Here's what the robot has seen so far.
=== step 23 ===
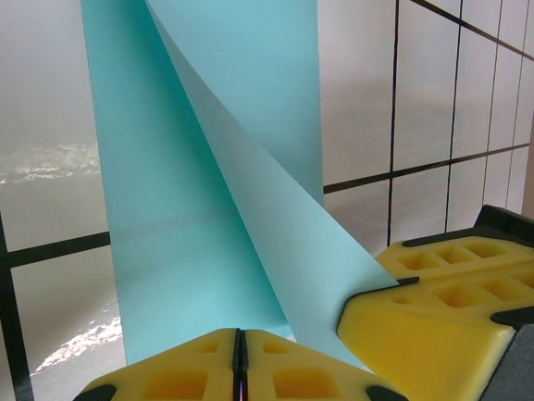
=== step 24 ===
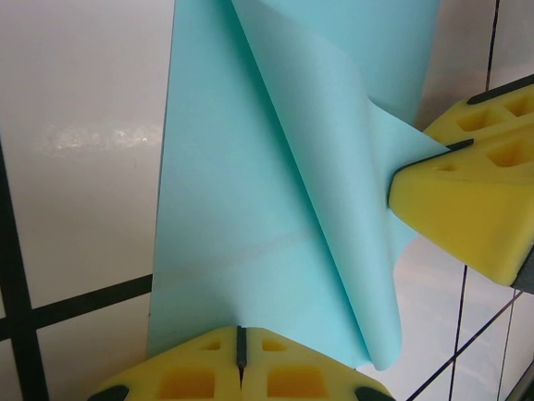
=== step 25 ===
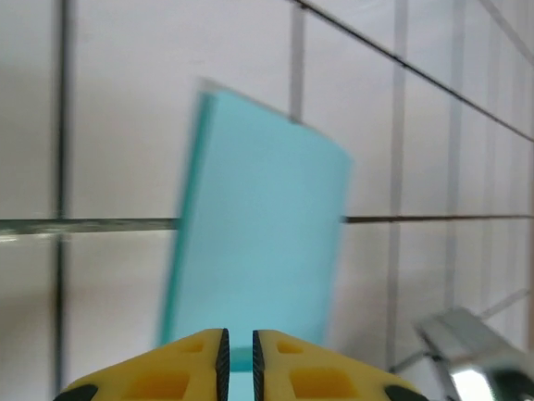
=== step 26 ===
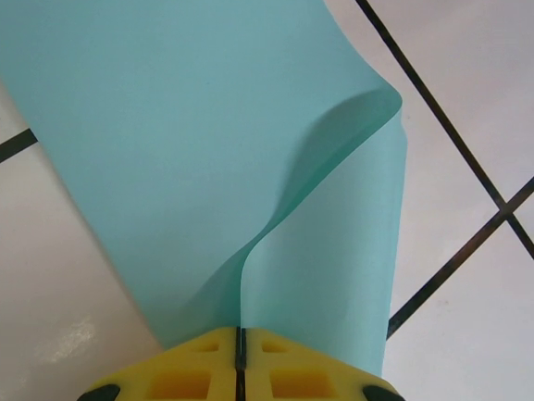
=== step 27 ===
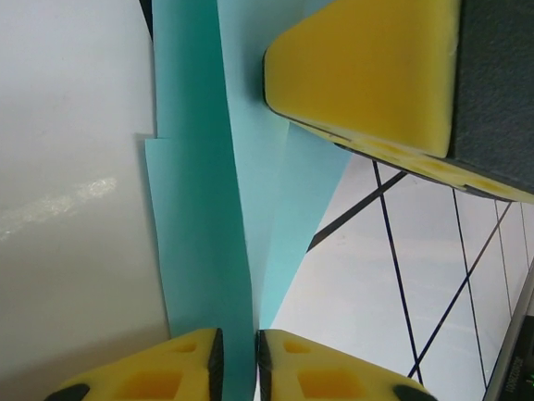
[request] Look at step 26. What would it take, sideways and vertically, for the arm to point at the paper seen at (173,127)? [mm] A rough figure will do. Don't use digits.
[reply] Left: nineteen millimetres / up: forty-nine millimetres.
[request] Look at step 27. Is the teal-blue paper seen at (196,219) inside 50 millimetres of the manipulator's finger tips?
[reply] Yes.
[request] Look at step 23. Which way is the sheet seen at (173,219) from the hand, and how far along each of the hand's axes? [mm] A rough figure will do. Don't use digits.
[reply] Left: twenty-two millimetres / up: eighteen millimetres / forward: thirty-six millimetres.
